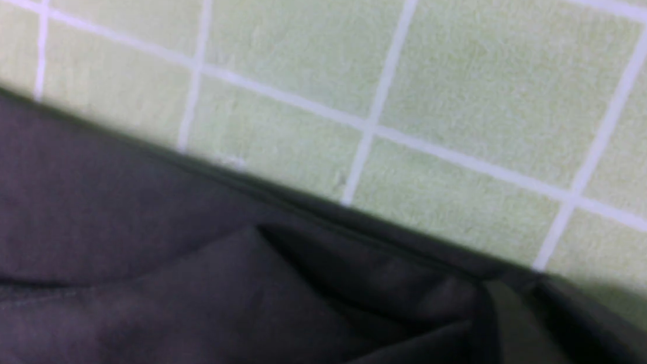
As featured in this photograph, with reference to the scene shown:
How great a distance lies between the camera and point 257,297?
135 mm

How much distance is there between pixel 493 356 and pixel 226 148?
0.077 meters

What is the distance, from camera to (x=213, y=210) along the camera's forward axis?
0.137m

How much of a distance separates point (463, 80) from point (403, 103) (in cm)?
1.3

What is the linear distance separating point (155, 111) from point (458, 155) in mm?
75

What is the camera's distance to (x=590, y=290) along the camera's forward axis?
0.110 metres

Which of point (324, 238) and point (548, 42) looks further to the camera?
point (324, 238)

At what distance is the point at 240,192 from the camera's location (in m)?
0.132

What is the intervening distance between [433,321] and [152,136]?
8.3cm

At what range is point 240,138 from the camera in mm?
128

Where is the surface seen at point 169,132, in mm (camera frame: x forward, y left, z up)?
(134, 39, 12)

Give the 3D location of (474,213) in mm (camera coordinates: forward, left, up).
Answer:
(114, -33, -7)

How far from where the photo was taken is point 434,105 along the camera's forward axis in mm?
109

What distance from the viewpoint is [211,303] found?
140 millimetres

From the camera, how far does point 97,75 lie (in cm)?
13.4

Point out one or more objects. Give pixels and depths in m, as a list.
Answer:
- grid cloth (474, 80): 0.106 m
- small ridge (491, 315): 0.096 m

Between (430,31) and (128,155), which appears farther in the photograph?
(128,155)

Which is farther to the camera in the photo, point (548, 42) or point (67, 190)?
point (67, 190)
